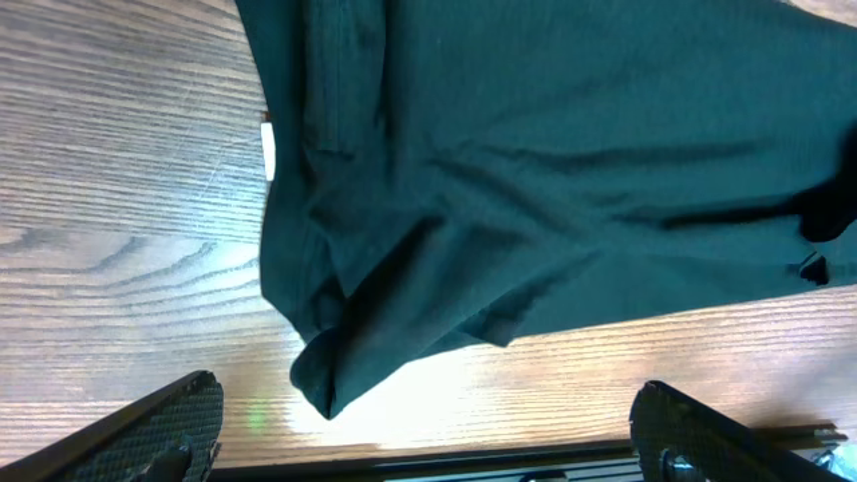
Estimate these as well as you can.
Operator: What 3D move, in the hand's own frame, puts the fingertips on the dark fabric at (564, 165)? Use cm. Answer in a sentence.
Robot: The gripper-frame move from the fingertips to the dark fabric at (564, 165) is 6.7 centimeters right, 1.1 centimeters up and 14.1 centimeters forward.
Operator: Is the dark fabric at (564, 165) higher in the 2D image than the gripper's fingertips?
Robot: Yes.
